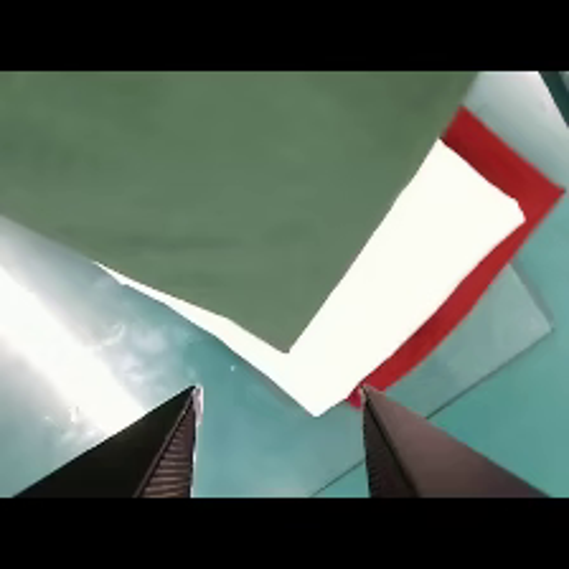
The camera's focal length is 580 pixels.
| distance from camera to pixel (x=166, y=435) | 134 millimeters |
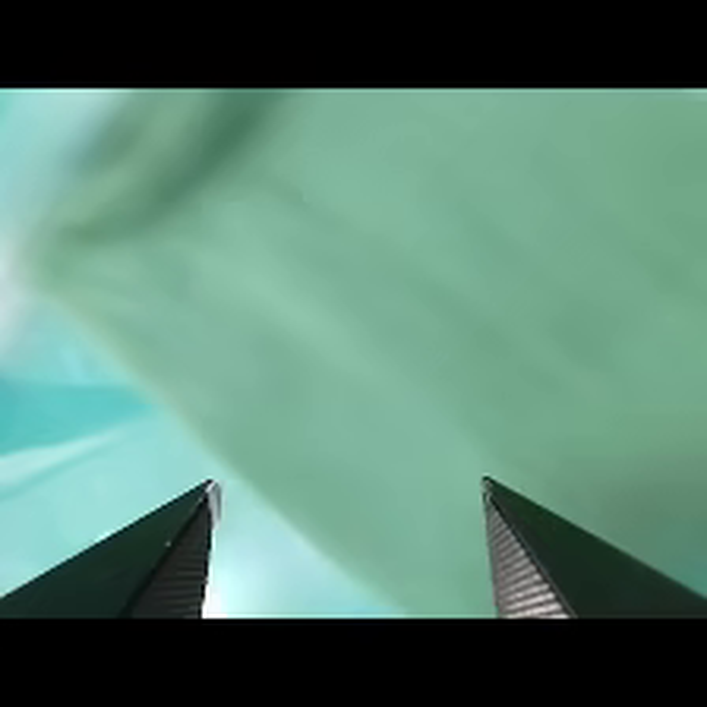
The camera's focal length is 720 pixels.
| distance from camera to pixel (x=569, y=538) | 135 millimeters |
